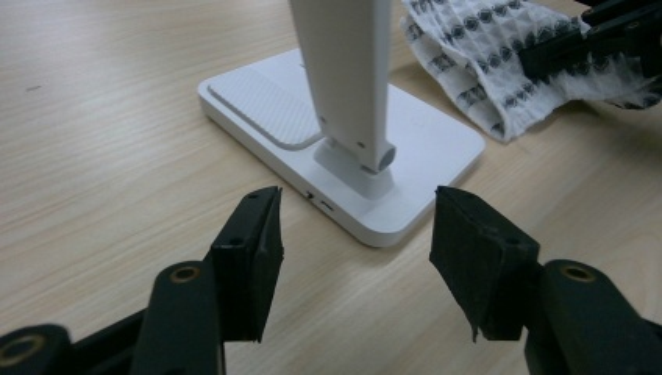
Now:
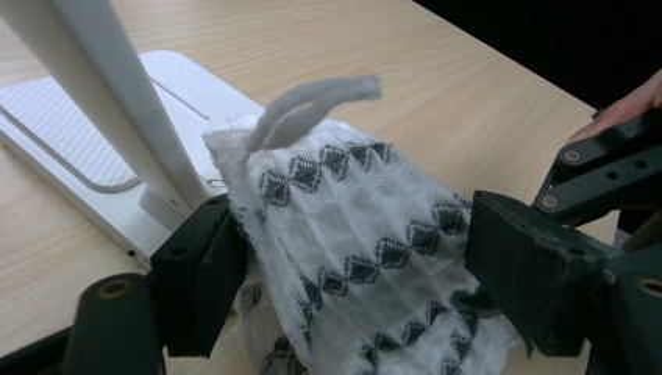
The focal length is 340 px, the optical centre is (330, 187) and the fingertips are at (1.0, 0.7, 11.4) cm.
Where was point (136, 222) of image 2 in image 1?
[313, 172]
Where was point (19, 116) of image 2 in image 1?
[225, 95]
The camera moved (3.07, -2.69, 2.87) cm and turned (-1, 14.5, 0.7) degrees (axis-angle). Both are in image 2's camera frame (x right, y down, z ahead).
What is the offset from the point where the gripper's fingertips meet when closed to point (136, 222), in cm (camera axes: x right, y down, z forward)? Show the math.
In image 1: (313, 172)
Lens distortion: small
With the camera's turn undone = (313, 172) rotated by (1, -14.5, -0.7) degrees = (223, 166)
Shift in x = 223 - 136 = 87 px
Pixels from centre = 223 - 330 = -107 px
Depth = (focal length * move right - pixels from centre * move ahead) / shift = (340 * 3.07 - (-107) * 2.87) / 87 = (1043.8 - (-307.09)) / 87 = 1350.89 / 87 = 15.5 cm
Right of the camera = (x - centre x) * depth / focal length = (136 - 330) * 15.5 / 340 = -8.8 cm
Down from the camera = (y - centre y) * depth / focal length = (222 - 187) * 15.5 / 340 = 1.6 cm
From the fingertips = (right, down, depth) - fingertips = (-8.8, 1.6, 15.5) - (1.0, 0.7, 11.4) = (-9.8, 0.9, 4.1) cm
Would closing now pinch that exact spot? no
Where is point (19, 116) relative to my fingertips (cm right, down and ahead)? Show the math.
In image 1: (225, 95)
Lens distortion: small
With the camera's turn undone = (225, 95) rotated by (1, -14.5, -0.7) degrees = (118, 79)
Shift in x = 118 - 19 = 99 px
Pixels from centre = 118 - 330 = -212 px
Depth = (focal length * move right - pixels from centre * move ahead) / shift = (340 * 3.07 - (-212) * 2.87) / 99 = (1043.8 - (-608.44)) / 99 = 1652.24 / 99 = 16.7 cm
Right of the camera: about -15.5 cm
Down from the camera: about -3.5 cm
From the fingertips = (right, down, depth) - fingertips = (-15.5, -3.5, 16.7) - (1.0, 0.7, 11.4) = (-16.5, -4.2, 5.3) cm
Would closing now pinch that exact spot? no
